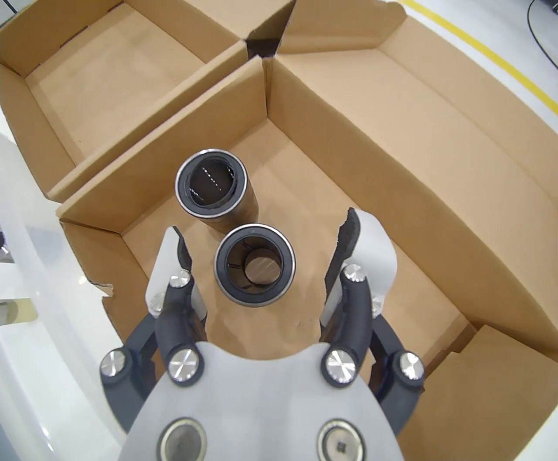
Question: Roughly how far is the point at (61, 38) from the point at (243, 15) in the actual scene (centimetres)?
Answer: 31.8 centimetres

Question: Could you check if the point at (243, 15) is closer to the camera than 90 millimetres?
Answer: No

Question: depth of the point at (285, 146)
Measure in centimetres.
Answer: 22.3 centimetres

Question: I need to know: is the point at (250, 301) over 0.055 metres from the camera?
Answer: Yes

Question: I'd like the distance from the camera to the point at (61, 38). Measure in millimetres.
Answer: 279 millimetres

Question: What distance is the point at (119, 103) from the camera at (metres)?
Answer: 0.251 metres

